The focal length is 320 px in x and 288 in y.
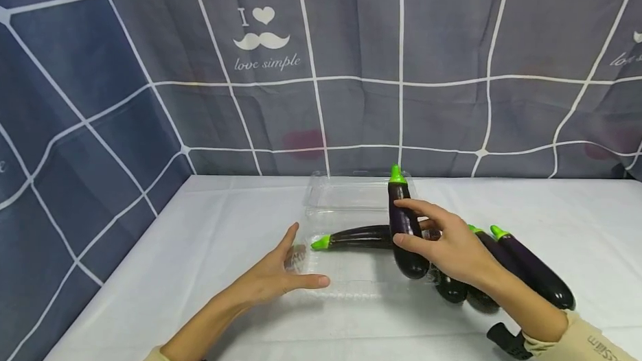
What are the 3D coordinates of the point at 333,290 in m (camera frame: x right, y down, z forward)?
(0.019, 0.178, 0.471)

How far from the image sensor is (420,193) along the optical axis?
631 millimetres

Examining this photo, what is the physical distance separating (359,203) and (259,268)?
0.254 metres

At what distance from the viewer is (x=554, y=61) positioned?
1.573 feet

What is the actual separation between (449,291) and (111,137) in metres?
0.587

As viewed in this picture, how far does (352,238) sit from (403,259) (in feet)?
0.470

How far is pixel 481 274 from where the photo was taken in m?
0.325

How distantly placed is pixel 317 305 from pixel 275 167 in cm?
35.4

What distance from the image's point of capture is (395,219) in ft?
1.380

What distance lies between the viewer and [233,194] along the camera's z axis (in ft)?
2.199

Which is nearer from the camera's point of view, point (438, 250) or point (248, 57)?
point (438, 250)

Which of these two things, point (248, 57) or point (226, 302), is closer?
point (226, 302)

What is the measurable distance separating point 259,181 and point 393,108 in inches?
13.39

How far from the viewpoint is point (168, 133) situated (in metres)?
0.675

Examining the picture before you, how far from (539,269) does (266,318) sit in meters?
0.388

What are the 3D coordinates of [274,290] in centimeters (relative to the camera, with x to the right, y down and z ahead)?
(-5.6, 14.9, 39.7)

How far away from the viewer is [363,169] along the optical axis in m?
0.693

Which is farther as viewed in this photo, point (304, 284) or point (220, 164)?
point (220, 164)

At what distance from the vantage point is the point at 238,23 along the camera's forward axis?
0.510 meters

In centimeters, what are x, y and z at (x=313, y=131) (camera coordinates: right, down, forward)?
(-1.5, -11.0, 63.7)

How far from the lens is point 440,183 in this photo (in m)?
0.654

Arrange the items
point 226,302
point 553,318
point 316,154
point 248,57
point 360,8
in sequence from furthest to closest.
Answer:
point 316,154
point 248,57
point 360,8
point 226,302
point 553,318

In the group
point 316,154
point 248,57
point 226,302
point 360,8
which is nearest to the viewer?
point 226,302
